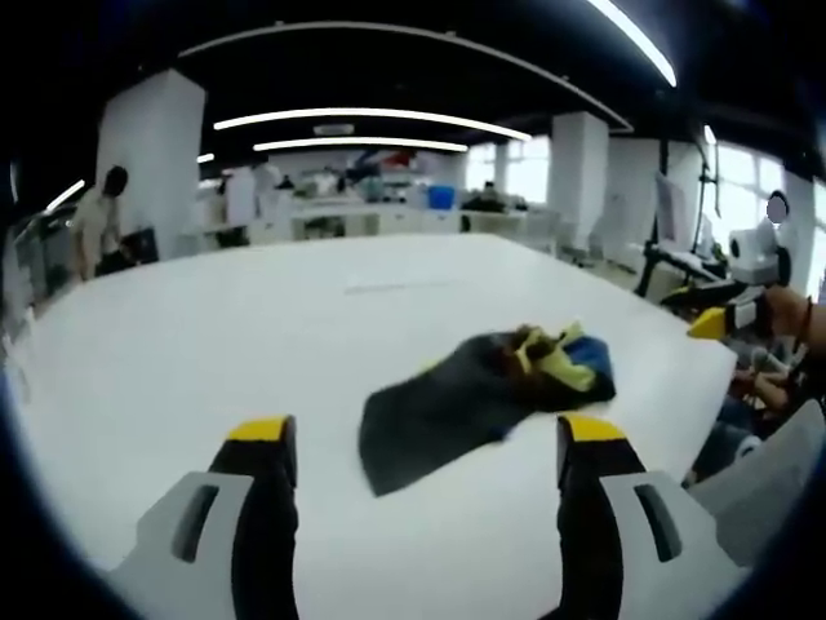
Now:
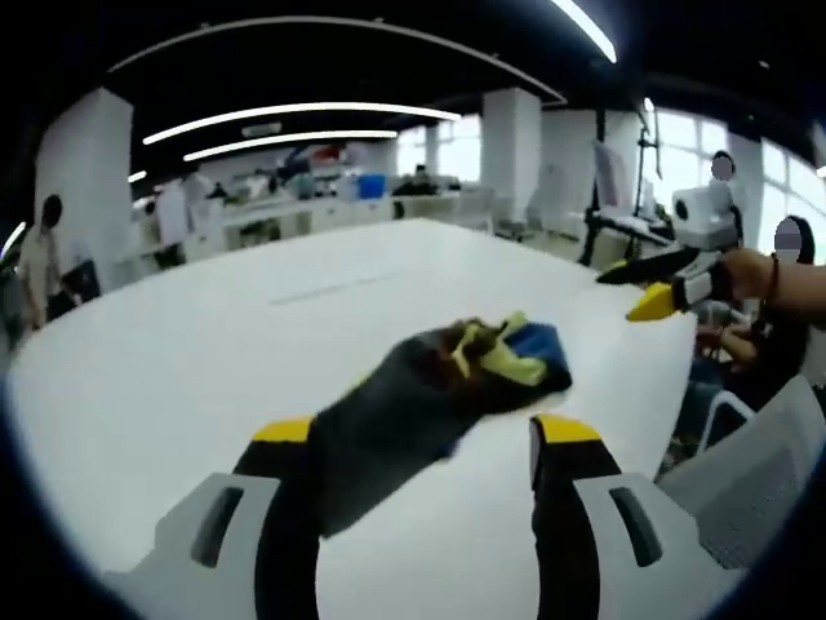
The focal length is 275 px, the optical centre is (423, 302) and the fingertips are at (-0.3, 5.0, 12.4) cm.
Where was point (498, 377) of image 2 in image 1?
[554, 379]
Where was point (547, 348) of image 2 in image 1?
[598, 359]
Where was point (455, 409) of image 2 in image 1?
[512, 401]
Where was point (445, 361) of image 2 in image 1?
[510, 357]
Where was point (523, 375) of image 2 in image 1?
[574, 380]
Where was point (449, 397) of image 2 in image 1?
[510, 389]
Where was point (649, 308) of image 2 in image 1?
[703, 328]
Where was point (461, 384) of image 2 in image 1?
[521, 379]
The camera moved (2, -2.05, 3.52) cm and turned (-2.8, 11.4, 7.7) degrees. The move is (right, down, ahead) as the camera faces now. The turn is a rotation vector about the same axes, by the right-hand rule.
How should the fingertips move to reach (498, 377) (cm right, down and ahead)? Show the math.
In image 1: (554, 379)
Lens distortion: large, but it mostly cancels out here
Without the rotation = (554, 379) rotated by (2.8, -11.4, -7.7) degrees = (498, 347)
Parallax in y = 347 − 377 = -30 px
Pixels from centre = 347 − 302 = 45 px
Depth = (focal length × move down − pixels from centre × move ahead) ÷ parallax = (275 × (-2.05) − 45 × 3.52) ÷ (-30) = (-563.75 − 158.4) ÷ (-30) = -722.15 ÷ (-30) = 24.1 cm
Right of the camera ≈ 7.0 cm
Down from the camera ≈ 7.0 cm
Offset = (right, down, depth) − fingertips = (7.0, 7.0, 24.1) − (-0.3, 5.0, 12.4) = (7.3, 2.0, 11.7) cm
If I closed now, would that point be between the fingertips? no
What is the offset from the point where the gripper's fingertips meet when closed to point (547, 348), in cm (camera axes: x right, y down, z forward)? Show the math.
In image 1: (598, 359)
Lens distortion: too large to triangulate
Depth ≈ 26.7 cm
Right of the camera ≈ 13.1 cm
Down from the camera ≈ 4.8 cm
Offset = (right, down, depth) − fingertips = (13.1, 4.8, 26.7) − (-0.3, 5.0, 12.4) = (13.4, -0.2, 14.3) cm
If I closed now, would that point be between the fingertips? no
